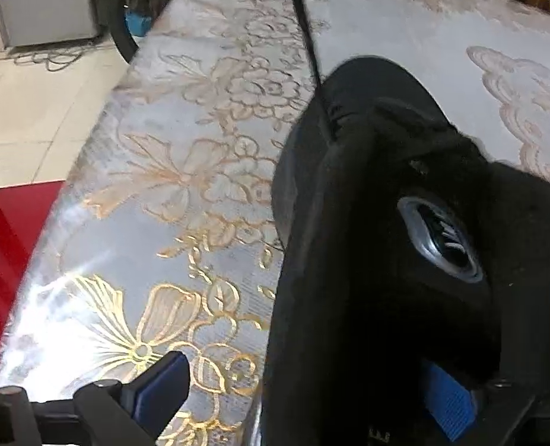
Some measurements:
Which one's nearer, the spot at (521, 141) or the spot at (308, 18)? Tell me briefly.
The spot at (521, 141), I think.
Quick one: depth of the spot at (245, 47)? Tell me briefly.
Maybe 38.0 cm.
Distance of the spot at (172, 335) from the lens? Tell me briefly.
Approximately 20.3 cm.
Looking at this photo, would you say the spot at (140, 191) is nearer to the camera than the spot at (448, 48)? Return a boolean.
true
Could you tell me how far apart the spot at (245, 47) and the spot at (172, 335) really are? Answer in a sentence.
My estimate is 27.7 cm.
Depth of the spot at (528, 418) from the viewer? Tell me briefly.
About 7.7 cm from the camera.
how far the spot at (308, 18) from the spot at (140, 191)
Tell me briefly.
~26.1 cm
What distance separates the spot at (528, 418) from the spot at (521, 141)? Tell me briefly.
About 31.2 cm apart.
